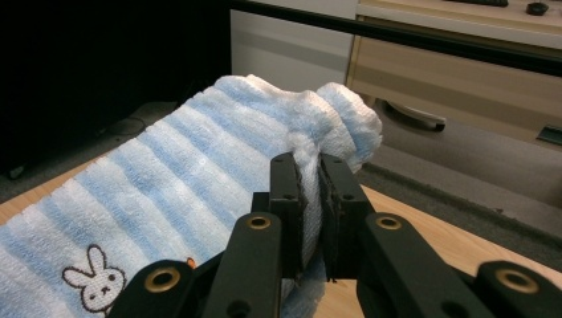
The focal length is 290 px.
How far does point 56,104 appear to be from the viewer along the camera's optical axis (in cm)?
126.0

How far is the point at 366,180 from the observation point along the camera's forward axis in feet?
4.652

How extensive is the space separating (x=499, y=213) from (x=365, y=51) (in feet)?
3.110

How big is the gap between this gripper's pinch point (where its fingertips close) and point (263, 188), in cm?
2.2

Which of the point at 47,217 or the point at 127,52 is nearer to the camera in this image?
the point at 47,217

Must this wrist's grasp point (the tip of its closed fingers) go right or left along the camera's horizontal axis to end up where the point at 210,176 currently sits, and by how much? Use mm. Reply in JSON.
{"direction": "left", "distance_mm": 43}

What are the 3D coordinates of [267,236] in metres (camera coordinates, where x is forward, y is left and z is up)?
(0.065, 0.003, -0.017)

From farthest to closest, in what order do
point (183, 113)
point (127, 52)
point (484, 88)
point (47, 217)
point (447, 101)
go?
point (127, 52)
point (447, 101)
point (484, 88)
point (183, 113)
point (47, 217)

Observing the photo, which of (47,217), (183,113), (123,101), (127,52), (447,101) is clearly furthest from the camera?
(123,101)

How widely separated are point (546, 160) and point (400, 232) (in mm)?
2089

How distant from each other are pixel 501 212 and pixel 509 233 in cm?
11.5

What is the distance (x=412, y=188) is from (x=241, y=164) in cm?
141.4

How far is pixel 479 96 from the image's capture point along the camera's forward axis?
1.153m

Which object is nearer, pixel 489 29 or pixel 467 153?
pixel 489 29

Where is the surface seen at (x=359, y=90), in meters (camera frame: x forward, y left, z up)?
(1.425, -0.393, 0.336)

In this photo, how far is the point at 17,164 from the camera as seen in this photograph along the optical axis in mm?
1265

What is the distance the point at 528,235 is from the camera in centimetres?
119.7

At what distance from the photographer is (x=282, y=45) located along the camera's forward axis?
1.468 meters

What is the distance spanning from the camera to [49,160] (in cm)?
142.0

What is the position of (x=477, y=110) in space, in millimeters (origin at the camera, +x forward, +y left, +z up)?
(1178, -813, 198)

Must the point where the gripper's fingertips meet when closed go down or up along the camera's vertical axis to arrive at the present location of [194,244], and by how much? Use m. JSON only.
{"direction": "down", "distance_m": 0.027}

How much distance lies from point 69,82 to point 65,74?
0.136 feet

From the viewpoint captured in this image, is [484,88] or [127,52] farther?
[127,52]

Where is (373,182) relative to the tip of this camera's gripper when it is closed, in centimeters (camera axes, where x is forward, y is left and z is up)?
(130.1, -44.6, -10.9)

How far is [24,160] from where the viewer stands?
128.1cm

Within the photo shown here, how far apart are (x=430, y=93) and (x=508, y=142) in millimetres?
864

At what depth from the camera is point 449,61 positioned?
1.152 m
